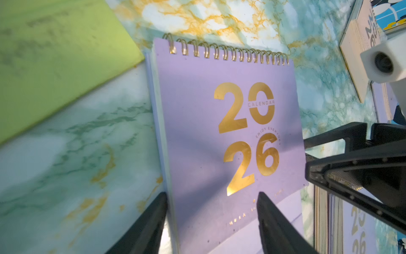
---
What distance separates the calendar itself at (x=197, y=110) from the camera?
10.1 cm.
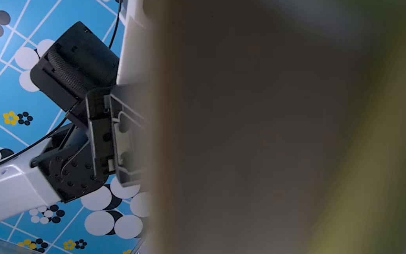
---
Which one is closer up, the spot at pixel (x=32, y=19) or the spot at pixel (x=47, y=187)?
The spot at pixel (x=47, y=187).
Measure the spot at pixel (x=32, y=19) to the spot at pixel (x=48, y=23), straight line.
3.3 cm.
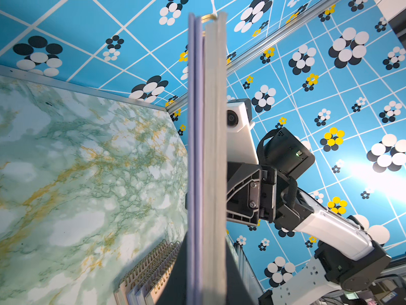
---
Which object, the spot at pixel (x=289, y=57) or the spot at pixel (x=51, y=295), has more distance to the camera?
The spot at pixel (x=289, y=57).
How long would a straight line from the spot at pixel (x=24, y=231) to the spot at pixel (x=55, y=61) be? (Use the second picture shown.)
69.7 cm.
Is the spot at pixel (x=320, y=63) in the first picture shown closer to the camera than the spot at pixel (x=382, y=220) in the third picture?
Yep.
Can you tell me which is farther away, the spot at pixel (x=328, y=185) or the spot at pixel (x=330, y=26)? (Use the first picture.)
The spot at pixel (x=330, y=26).
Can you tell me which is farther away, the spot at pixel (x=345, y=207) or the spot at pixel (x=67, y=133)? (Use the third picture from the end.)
The spot at pixel (x=345, y=207).
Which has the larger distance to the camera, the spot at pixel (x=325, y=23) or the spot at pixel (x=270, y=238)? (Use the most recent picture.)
The spot at pixel (x=270, y=238).
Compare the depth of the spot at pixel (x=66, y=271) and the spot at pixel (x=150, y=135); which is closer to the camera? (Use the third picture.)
The spot at pixel (x=66, y=271).
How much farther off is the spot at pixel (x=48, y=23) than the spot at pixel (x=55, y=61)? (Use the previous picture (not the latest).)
31.5 cm.
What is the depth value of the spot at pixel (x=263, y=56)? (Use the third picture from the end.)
13.8 cm.
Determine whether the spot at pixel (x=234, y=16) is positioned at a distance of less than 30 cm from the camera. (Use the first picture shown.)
Yep.
